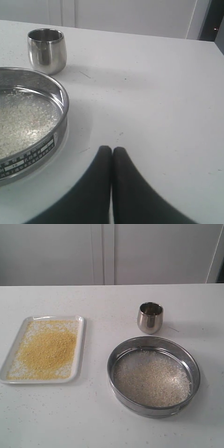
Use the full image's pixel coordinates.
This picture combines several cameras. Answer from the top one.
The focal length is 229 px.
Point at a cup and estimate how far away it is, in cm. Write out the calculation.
Pixel: (46, 51)
Opposite edges: (28, 53), (66, 50)
Size in the image = sqrt((66 - 28)**2 + (53 - 50)**2) = 38 px
Actual size ~ 7.6 cm
Distance from the camera = focal length * actual size / size in the image = 229 * 7.6 / 38 = 45.8 cm
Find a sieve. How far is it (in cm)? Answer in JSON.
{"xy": [59, 135], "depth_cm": 33.2}
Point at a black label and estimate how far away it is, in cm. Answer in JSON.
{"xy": [22, 161], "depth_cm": 28.0}
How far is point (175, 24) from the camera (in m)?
0.926
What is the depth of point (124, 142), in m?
0.354
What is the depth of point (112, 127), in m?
0.379
